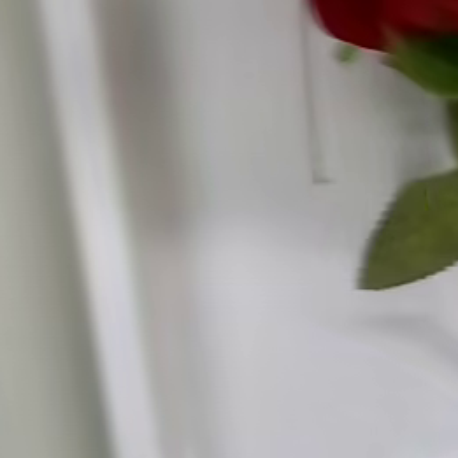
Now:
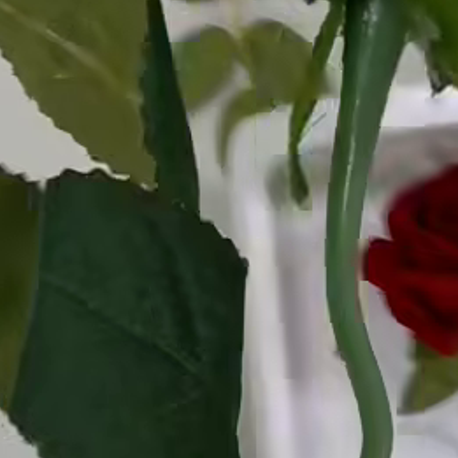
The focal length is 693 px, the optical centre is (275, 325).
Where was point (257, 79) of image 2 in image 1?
out of view
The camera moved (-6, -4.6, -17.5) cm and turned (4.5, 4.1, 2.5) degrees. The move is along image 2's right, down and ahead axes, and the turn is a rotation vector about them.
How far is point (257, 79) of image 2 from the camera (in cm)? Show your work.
Same point in image 1: out of view, so can't triangulate
Depth by eye ≈ 35.1 cm
